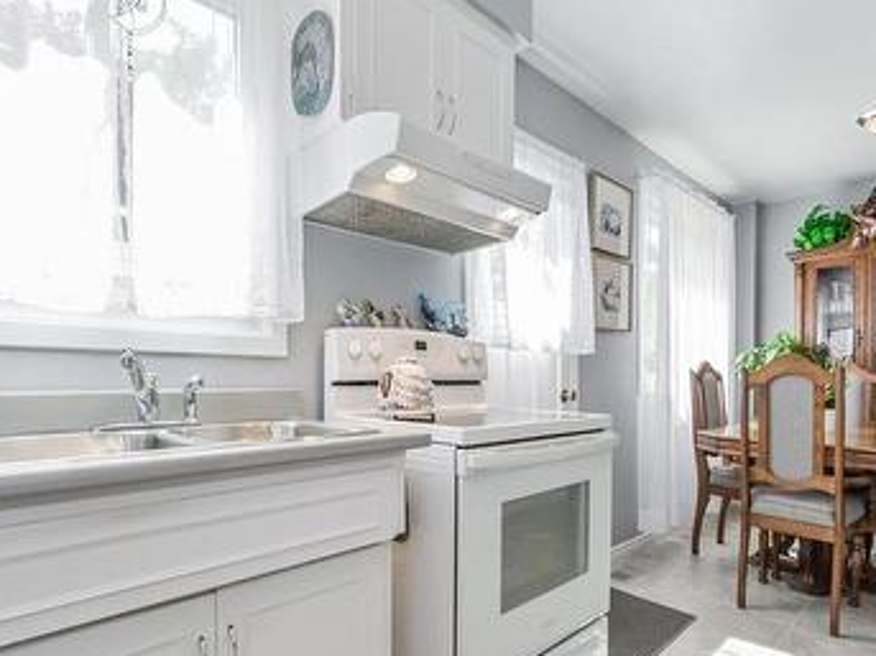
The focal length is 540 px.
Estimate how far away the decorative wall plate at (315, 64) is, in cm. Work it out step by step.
Opposite edges: (313, 9), (312, 117)
Physical size ≈ 29.7 cm
Apparent size = √((313 − 312)² + (117 − 9)²) = 108 px
Depth = focal length × physical size ÷ apparent size = 540 × 29.7 ÷ 108 = 148.5 cm
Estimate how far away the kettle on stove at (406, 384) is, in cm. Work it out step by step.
Opposite edges: (406, 356), (406, 418)
Physical size ≈ 18.7 cm
Apparent size = 418 − 356 = 62 px
Depth = focal length × physical size ÷ apparent size = 540 × 18.7 ÷ 62 = 162.9 cm
